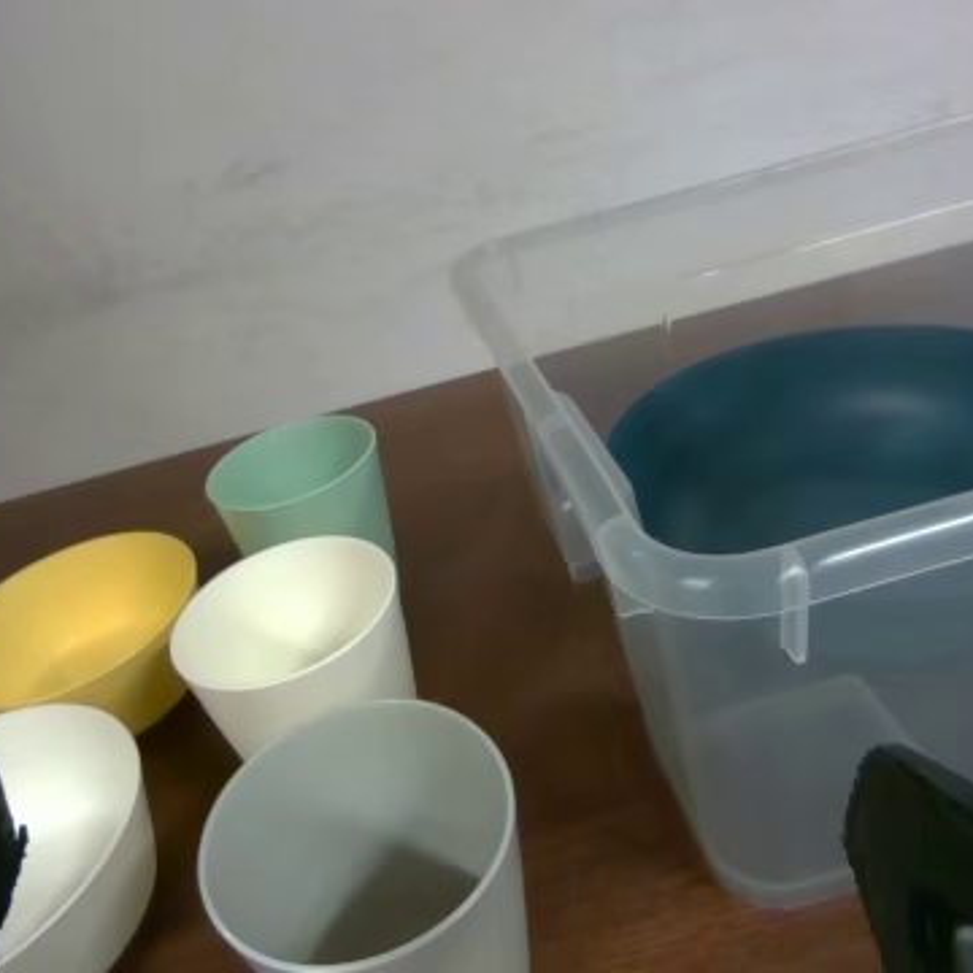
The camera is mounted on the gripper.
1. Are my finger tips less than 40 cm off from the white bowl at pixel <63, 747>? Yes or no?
yes
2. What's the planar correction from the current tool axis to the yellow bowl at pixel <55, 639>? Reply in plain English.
It's 18.9 cm left and 18.3 cm down.
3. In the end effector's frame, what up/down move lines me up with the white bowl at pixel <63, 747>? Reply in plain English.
Go 15.8 cm down.
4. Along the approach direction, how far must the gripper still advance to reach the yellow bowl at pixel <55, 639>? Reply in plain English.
About 28.2 cm.
